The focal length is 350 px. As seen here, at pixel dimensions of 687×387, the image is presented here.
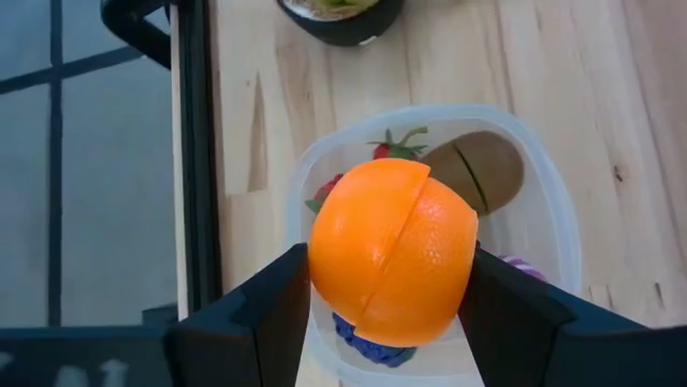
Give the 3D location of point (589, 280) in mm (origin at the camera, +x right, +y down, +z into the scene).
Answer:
(157, 53, 223)

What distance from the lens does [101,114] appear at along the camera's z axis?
4.846 feet

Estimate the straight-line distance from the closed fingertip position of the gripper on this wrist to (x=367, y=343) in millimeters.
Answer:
119

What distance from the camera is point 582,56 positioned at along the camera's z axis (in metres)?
0.24

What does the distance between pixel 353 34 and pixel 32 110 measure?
199.9 cm

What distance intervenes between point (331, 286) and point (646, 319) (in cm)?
23.1

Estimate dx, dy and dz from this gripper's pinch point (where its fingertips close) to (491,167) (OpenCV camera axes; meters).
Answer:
(0.073, -0.036, 0.090)

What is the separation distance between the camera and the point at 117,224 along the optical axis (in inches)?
55.28

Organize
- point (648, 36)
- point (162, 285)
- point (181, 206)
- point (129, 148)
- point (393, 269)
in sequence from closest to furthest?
point (393, 269) < point (648, 36) < point (181, 206) < point (162, 285) < point (129, 148)

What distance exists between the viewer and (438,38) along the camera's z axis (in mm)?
266

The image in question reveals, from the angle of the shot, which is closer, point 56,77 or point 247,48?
point 247,48

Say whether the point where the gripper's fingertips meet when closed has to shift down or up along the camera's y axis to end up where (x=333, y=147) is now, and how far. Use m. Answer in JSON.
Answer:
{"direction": "up", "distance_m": 0.053}

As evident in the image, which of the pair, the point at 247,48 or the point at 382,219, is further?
the point at 247,48

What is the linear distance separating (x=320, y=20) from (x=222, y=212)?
0.17m

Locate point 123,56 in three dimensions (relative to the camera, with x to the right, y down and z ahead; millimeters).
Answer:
(-955, -603, 1474)

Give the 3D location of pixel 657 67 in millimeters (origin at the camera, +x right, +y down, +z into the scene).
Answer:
(203, -85, 225)

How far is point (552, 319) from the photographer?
0.197 ft

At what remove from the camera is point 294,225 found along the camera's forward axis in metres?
0.24

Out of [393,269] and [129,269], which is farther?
[129,269]

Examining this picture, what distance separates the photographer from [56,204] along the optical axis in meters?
1.50

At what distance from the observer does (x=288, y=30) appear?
0.30 m

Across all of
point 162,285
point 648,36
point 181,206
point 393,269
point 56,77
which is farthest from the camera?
point 56,77

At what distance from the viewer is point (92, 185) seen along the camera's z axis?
1.46 m

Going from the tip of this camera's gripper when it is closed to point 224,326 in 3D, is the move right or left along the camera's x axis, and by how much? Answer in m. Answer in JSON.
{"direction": "left", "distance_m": 0.031}

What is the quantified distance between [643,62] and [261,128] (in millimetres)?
281

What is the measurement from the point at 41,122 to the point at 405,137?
1.98 m

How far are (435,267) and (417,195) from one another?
0.060ft
